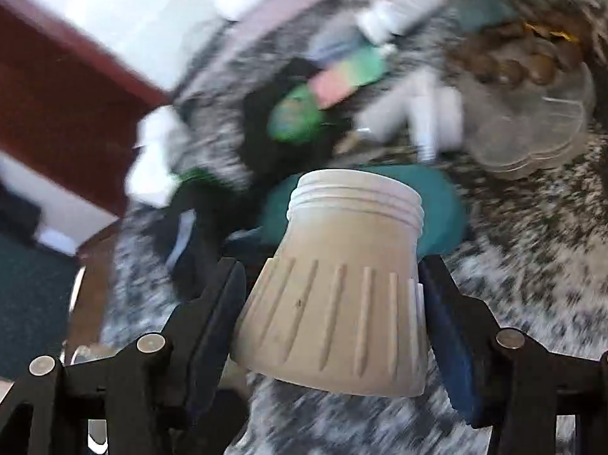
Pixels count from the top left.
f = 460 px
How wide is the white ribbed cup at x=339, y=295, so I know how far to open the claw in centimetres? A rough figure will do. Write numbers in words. three centimetres
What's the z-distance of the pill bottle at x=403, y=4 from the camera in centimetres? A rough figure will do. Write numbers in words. forty-two centimetres
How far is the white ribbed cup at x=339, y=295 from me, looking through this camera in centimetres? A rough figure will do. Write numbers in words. nine centimetres
